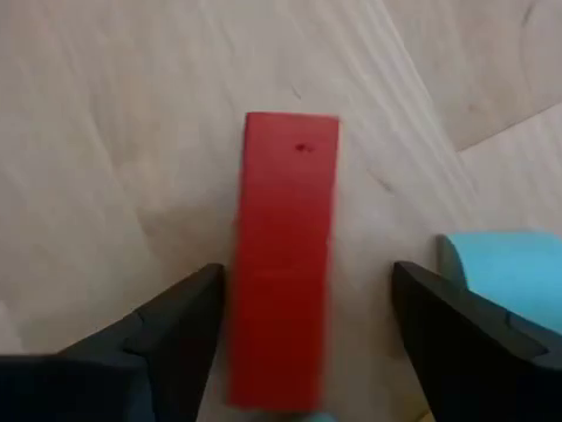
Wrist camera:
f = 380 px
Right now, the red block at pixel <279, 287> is 0.020 m from the gripper tips.
